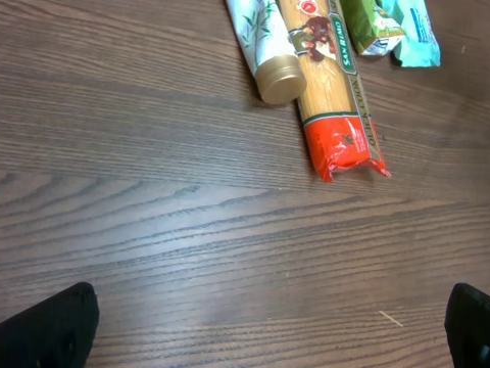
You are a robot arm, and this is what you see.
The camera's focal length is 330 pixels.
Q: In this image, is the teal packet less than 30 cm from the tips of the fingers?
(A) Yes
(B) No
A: B
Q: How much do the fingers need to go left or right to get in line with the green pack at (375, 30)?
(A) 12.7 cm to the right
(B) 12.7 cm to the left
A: A
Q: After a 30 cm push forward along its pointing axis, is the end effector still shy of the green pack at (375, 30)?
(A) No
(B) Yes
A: B
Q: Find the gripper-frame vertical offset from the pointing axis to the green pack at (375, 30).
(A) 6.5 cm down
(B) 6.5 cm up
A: B
